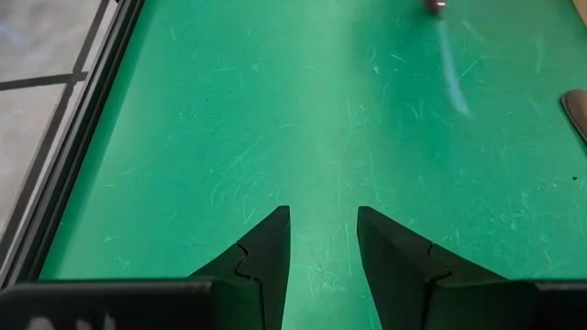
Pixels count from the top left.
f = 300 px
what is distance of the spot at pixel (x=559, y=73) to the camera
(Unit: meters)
0.235 meters
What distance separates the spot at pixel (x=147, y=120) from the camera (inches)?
12.3 inches
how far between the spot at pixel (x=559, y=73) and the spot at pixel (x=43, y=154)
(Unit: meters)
1.973 meters
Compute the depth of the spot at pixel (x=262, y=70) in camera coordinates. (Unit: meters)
0.306 meters
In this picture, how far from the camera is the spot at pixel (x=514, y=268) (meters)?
0.189 meters
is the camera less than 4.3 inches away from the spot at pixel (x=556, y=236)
No
